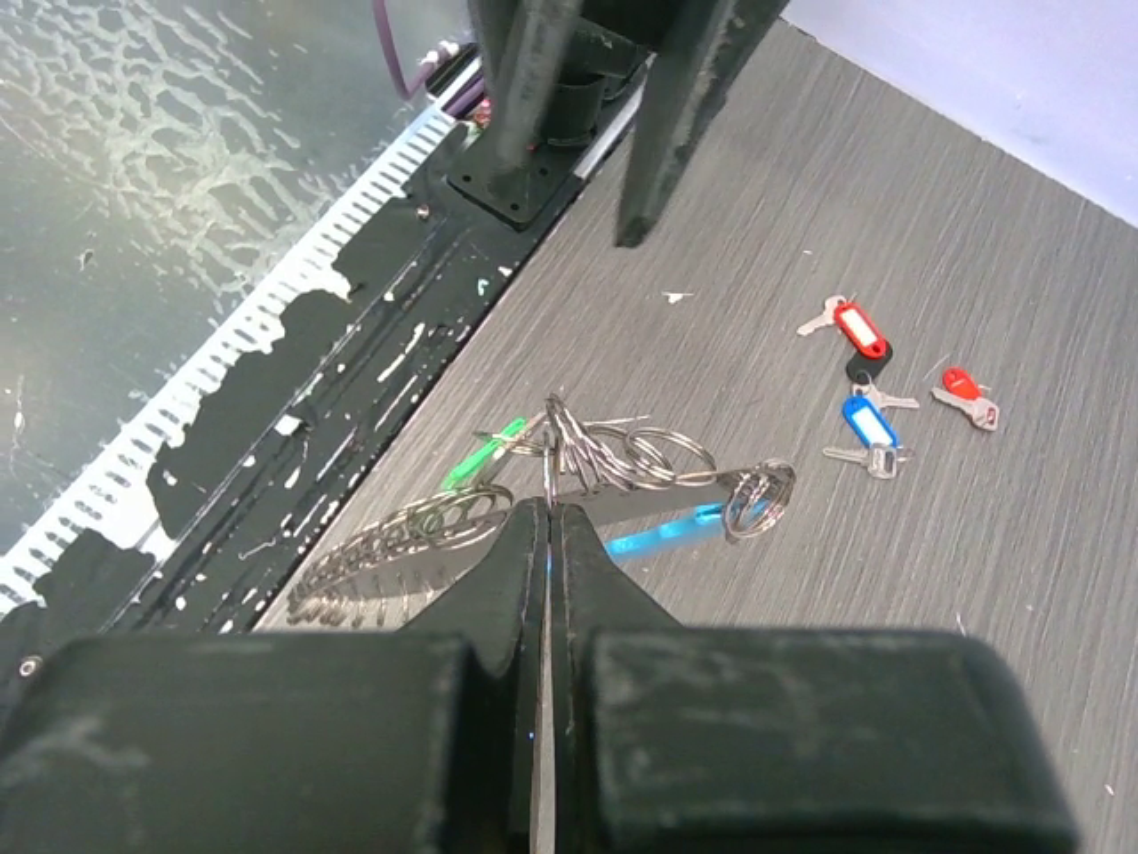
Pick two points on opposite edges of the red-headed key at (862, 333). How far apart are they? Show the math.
Actual size ≈ 4.8 cm
Endpoints: (841, 304), (880, 357)
Size in the image = √((880 − 841)² + (357 − 304)²) = 66 px
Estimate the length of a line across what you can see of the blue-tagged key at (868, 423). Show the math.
Actual size ≈ 3.8 cm
Endpoints: (850, 398), (883, 443)
Size in the image = √((883 − 850)² + (443 − 398)²) = 56 px
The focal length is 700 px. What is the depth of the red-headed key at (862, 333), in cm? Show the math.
Distance from the camera = focal length × actual size / size in the image = 700 × 4.8 / 66 = 50.9 cm
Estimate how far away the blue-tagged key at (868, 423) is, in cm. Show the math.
Distance from the camera = focal length × actual size / size in the image = 700 × 3.8 / 56 = 47.5 cm
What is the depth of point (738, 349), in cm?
49.4
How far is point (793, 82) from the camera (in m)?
0.602
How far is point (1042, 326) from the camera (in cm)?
55.2
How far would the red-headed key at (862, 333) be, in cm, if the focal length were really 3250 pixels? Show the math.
Distance from the camera = focal length × actual size / size in the image = 3250 × 4.8 / 66 = 236.4 cm
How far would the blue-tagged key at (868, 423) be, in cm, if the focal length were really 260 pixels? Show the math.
Distance from the camera = focal length × actual size / size in the image = 260 × 3.8 / 56 = 17.6 cm
